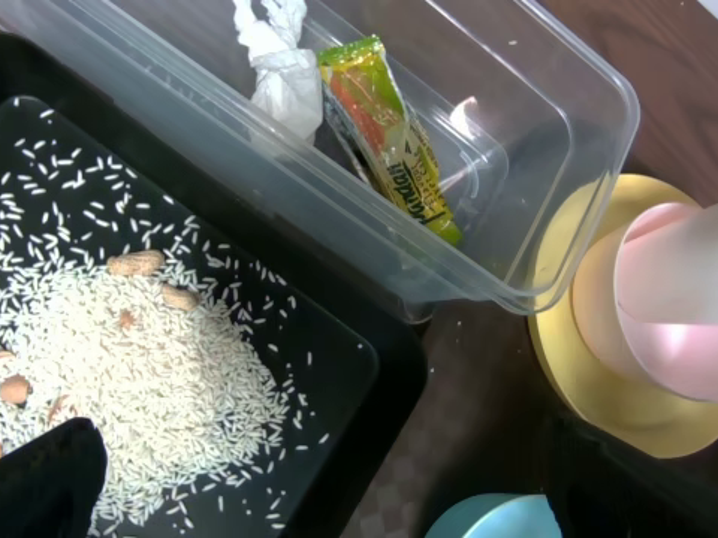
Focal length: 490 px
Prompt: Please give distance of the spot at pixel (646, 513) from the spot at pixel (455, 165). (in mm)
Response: Looks like 274 millimetres.

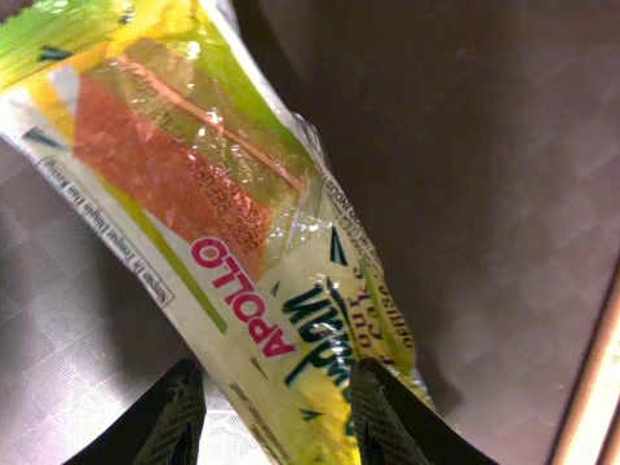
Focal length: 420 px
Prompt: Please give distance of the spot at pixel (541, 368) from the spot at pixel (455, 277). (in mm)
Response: Looks like 36 millimetres.

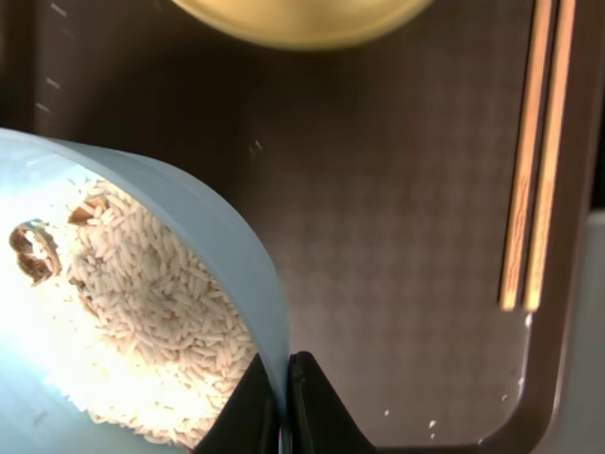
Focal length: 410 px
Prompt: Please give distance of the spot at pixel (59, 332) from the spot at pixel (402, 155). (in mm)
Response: Looks like 177 millimetres.

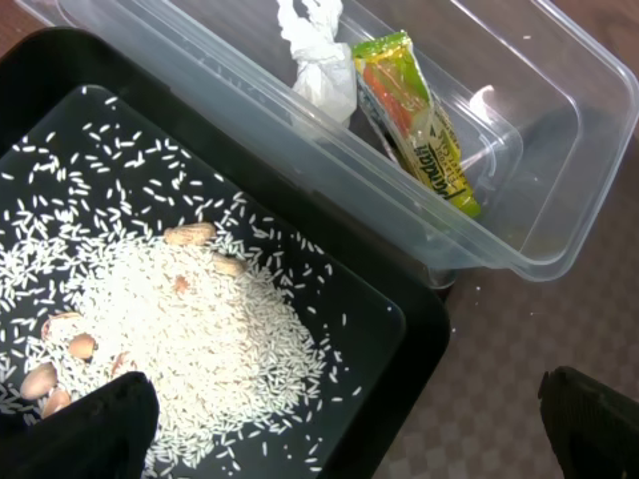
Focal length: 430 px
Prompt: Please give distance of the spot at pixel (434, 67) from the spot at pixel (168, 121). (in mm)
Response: Looks like 183 millimetres.

